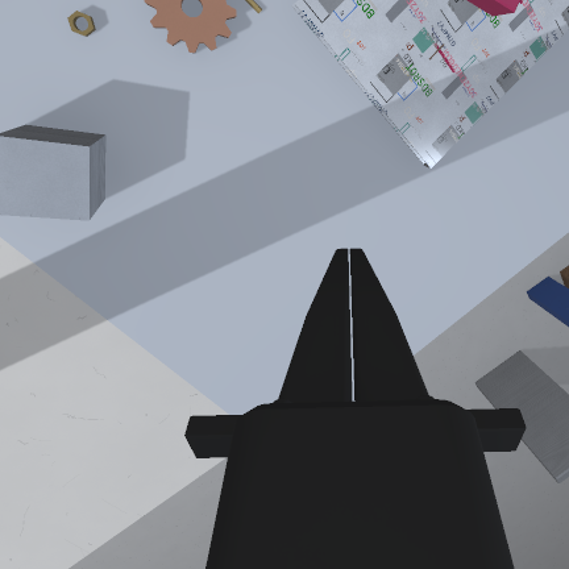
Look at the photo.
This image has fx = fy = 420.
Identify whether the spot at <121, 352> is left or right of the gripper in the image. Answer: left
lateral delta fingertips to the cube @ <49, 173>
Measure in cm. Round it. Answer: left 13 cm
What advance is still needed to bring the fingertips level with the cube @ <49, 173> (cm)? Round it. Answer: approx. 4 cm
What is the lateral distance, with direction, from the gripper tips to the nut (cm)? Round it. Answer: left 13 cm
